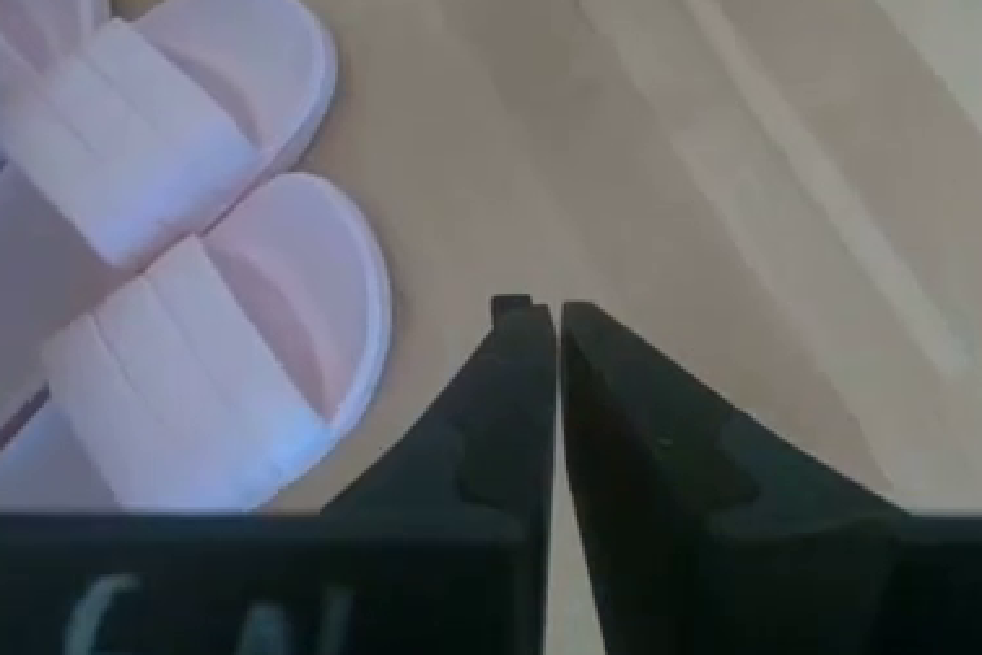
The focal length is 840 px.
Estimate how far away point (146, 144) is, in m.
0.319
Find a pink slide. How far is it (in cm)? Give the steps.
Pixel: (216, 367)
Endpoints: (120, 287), (275, 493)
Size in pixels = √((275 - 120)² + (493 - 287)²) = 258 px
True size ≈ 9.7 cm
Distance from the camera = focal length × true size / size in pixels = 840 × 9.7 / 258 = 31.6 cm
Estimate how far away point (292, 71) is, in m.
0.350
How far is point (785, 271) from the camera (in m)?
0.309
